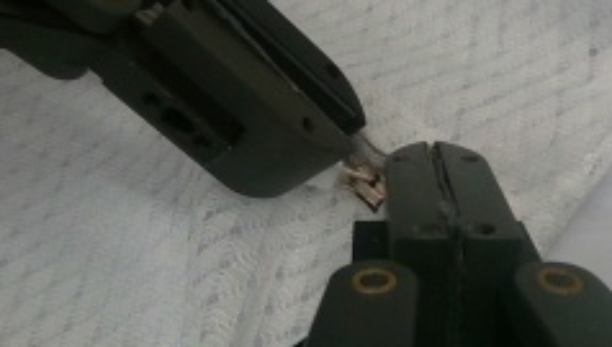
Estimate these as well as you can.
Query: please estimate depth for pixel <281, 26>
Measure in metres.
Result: About 0.112 m.
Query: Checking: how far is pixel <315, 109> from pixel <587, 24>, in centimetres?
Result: About 6.5 cm.
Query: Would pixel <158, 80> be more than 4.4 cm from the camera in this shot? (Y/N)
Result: Y.
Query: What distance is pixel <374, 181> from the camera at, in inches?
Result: About 4.2 in.
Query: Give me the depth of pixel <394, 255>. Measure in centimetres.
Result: About 7.6 cm.
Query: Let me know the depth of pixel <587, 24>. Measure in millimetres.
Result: About 116 mm.
